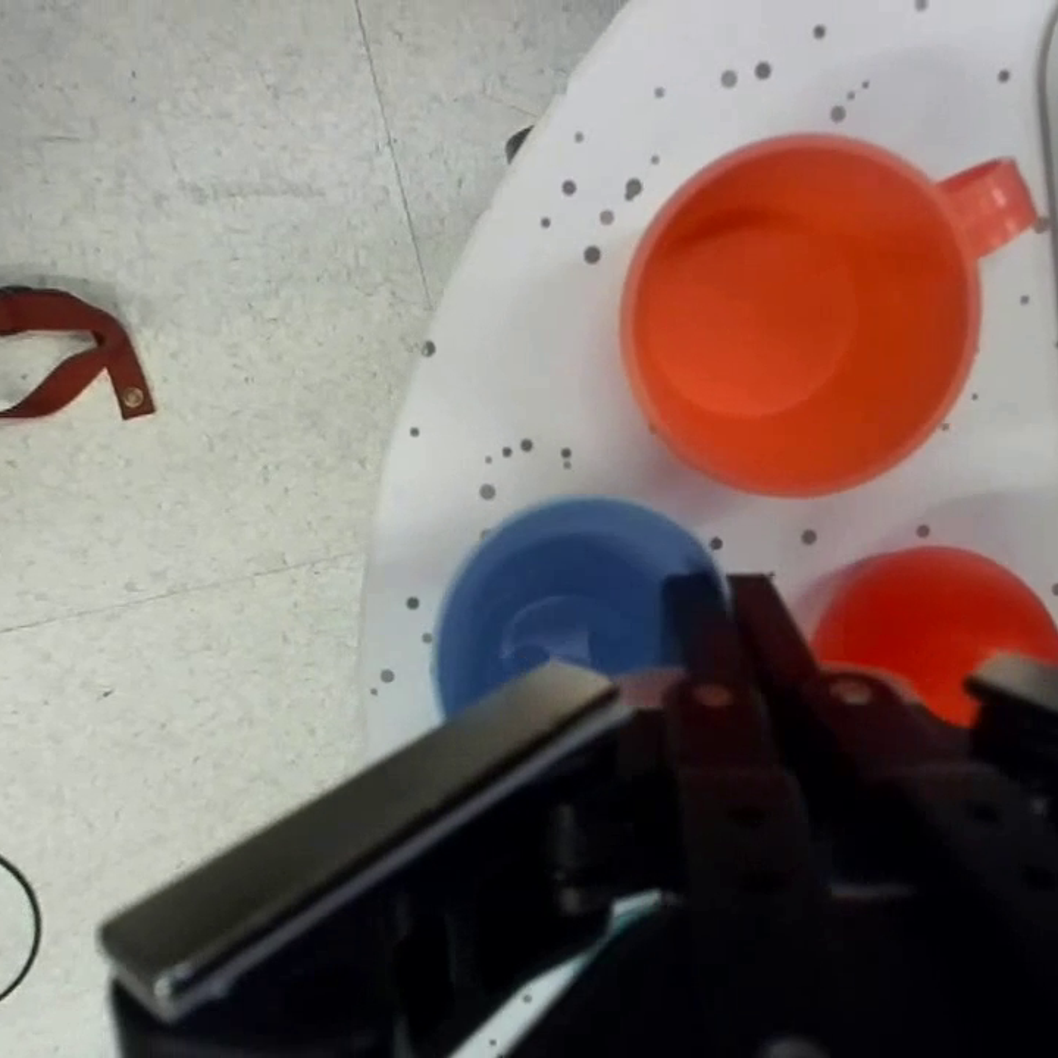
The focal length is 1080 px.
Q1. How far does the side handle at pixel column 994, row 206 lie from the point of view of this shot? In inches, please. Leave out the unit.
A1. 6.8

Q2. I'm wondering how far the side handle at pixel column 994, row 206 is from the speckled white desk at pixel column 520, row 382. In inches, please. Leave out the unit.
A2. 3.6

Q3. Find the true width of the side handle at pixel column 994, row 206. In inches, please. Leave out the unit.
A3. 0.5

